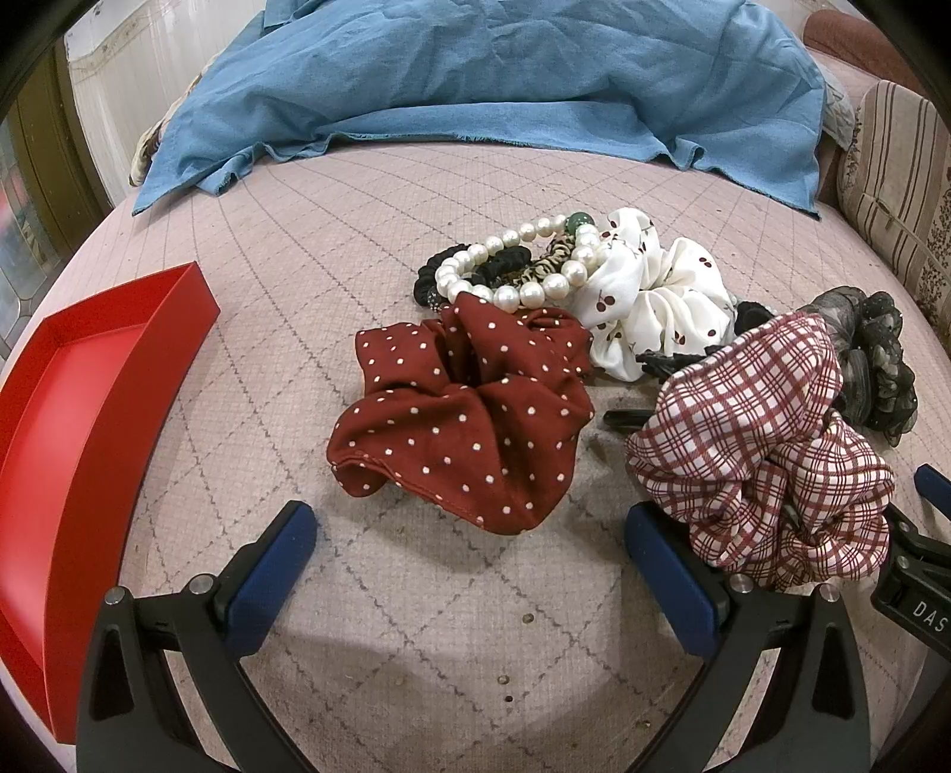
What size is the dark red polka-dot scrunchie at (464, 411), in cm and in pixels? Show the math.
Actual size ≈ 5.0 cm
Edges: (440, 506), (492, 307)
Apparent size = √((492 - 440)² + (506 - 307)²) = 206 px
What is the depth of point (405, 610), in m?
0.09
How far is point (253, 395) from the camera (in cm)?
13.0
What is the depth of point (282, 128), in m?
0.31
